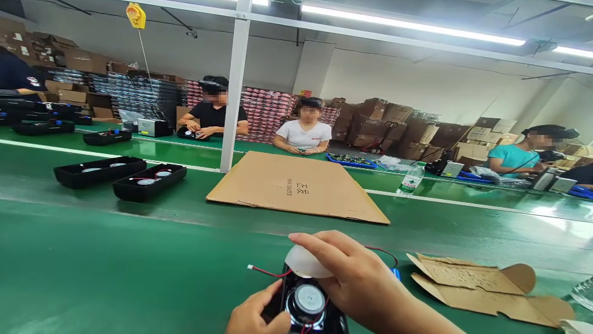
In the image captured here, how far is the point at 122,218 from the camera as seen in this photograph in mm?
488

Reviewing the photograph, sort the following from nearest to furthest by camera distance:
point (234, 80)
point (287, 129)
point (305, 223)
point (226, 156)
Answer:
point (305, 223) < point (234, 80) < point (226, 156) < point (287, 129)

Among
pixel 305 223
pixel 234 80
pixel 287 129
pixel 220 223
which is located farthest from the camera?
pixel 287 129

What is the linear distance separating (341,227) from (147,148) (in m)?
1.481

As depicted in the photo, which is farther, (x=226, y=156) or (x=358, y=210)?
(x=226, y=156)

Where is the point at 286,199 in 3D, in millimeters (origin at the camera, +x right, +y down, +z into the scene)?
(-38, 156, 707)

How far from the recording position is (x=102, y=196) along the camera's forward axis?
1.903ft

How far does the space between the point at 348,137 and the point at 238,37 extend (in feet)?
17.693

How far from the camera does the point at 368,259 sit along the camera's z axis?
0.205 m

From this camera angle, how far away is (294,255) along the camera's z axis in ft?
0.709

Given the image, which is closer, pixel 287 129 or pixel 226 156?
pixel 226 156

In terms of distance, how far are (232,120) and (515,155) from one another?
2.862 meters

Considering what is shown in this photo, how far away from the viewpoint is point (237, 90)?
0.693 m

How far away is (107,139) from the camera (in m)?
1.063

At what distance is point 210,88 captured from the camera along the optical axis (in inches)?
51.79

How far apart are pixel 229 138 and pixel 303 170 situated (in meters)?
0.439

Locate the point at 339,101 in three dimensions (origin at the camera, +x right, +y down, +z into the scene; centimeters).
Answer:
(122.3, -251.8, 553.6)

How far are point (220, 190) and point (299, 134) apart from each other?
1057 millimetres

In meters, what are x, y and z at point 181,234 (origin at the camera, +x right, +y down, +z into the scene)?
(-0.288, 0.222, 0.478)

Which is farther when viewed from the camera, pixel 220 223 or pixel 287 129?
pixel 287 129

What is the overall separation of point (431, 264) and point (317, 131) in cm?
123.0

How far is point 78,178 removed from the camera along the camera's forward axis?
0.592 metres

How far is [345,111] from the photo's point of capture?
5.361m
